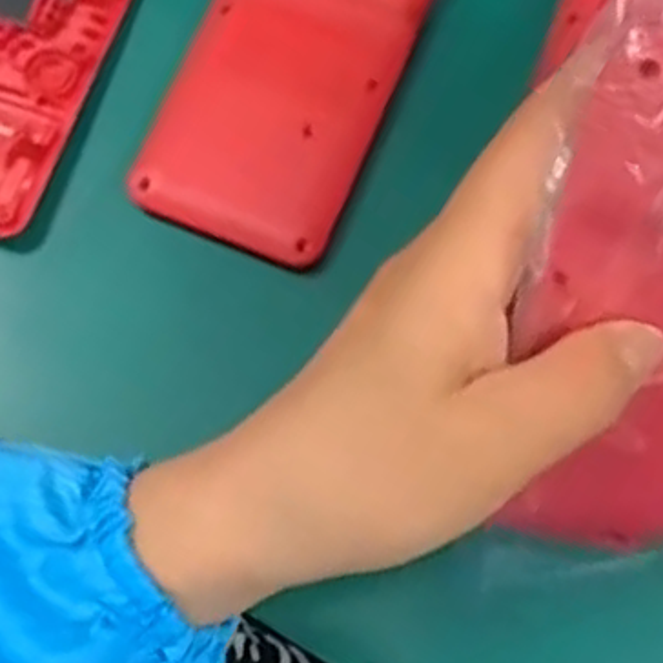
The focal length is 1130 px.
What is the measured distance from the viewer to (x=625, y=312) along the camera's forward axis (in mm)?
251

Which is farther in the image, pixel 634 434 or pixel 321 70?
pixel 321 70

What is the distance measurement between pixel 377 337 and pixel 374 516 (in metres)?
0.038

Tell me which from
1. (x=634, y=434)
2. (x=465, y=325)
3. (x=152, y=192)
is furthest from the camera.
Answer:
(x=152, y=192)

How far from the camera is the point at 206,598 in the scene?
255 millimetres

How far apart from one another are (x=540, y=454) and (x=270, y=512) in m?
0.059

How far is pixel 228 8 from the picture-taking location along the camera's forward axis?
1.130 feet

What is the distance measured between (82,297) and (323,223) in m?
0.201

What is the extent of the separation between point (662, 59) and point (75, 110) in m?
0.181

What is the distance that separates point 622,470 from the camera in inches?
10.79

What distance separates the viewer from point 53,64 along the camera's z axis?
0.340m

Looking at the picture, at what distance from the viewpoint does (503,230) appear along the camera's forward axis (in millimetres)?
235

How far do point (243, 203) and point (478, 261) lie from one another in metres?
0.107

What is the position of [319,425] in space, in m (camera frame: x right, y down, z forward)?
(-0.003, 0.020, 0.241)

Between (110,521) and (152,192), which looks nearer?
(110,521)

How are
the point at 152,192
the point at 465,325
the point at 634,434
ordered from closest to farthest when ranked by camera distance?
the point at 465,325
the point at 634,434
the point at 152,192

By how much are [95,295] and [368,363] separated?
278 millimetres

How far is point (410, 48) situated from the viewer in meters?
0.347

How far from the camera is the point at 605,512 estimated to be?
281mm

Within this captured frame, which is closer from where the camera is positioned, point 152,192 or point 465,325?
point 465,325

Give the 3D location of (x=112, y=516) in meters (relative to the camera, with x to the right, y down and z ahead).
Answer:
(-0.049, 0.041, 0.250)

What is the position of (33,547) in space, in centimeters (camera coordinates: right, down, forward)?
(-6.7, 4.9, 25.1)

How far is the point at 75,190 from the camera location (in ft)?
1.546
